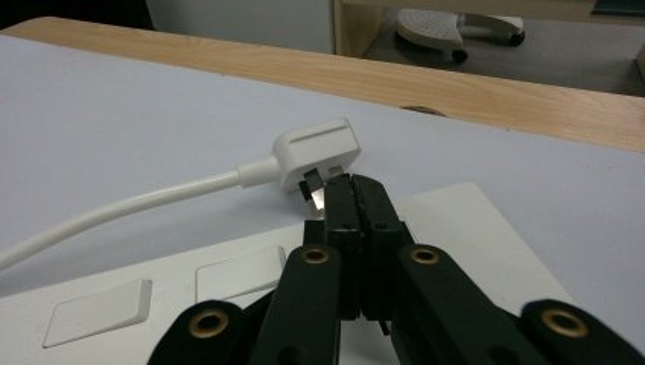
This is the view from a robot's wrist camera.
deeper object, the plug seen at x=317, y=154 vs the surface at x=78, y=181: the surface at x=78, y=181
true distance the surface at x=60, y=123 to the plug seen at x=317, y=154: 20.0 cm
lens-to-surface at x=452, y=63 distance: 151.3 cm
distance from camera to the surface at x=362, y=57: 161.4 cm
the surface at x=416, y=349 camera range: 6.5 cm
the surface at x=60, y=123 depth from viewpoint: 22.5 cm
